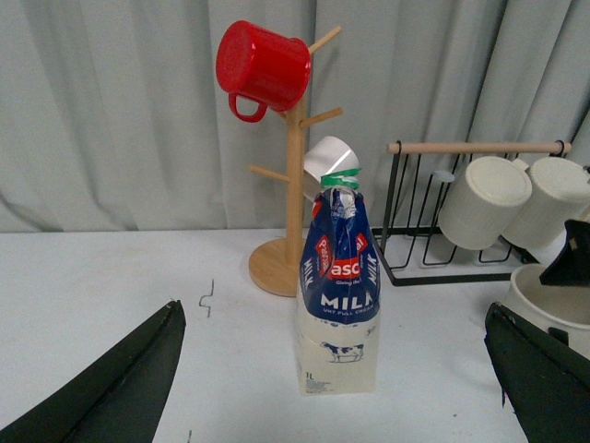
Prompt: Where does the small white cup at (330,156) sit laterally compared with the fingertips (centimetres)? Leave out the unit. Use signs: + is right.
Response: +3.6

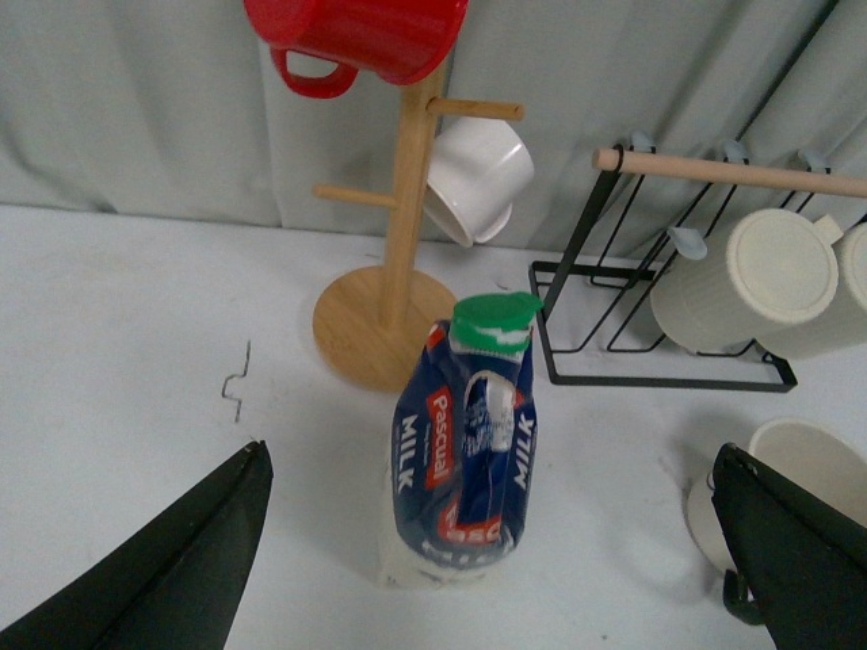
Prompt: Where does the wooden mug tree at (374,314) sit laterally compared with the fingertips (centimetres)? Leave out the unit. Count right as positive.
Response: -5.6

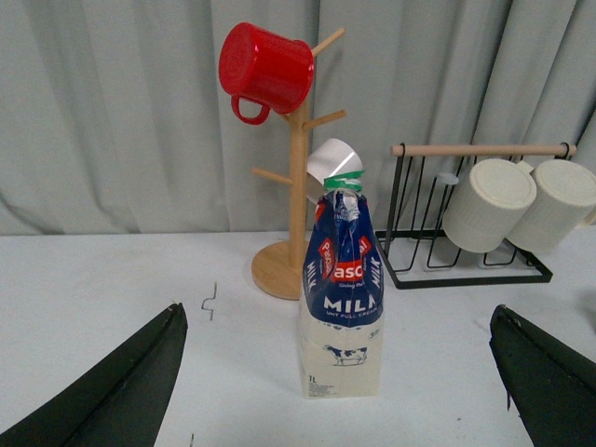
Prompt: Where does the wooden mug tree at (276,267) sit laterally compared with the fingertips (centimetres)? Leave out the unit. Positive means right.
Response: -3.9

